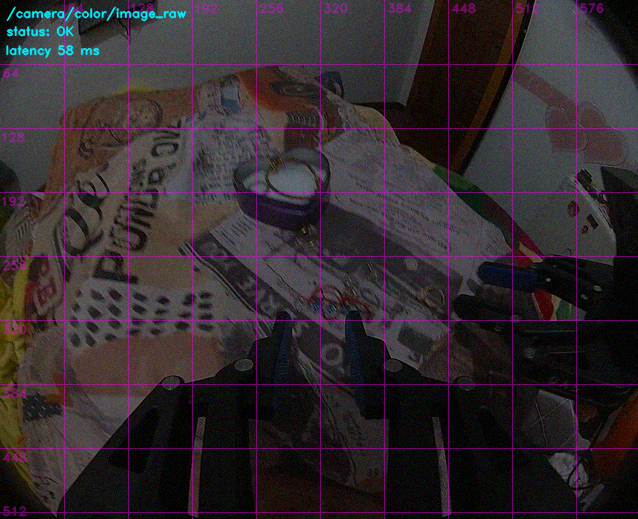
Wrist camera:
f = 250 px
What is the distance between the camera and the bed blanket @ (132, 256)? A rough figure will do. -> 15 centimeters
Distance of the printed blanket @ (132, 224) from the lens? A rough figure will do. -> 17 centimeters
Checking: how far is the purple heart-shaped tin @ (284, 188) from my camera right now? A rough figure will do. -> 23 centimeters
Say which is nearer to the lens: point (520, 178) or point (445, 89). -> Point (520, 178)
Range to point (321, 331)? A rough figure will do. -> 16 centimeters
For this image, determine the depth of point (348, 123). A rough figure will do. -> 38 centimeters
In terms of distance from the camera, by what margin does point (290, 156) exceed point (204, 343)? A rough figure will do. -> 13 centimeters
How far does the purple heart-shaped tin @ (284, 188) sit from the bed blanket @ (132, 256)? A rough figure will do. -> 15 centimeters
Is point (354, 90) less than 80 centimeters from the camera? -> No
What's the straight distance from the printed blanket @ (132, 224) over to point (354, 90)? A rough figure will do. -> 189 centimeters
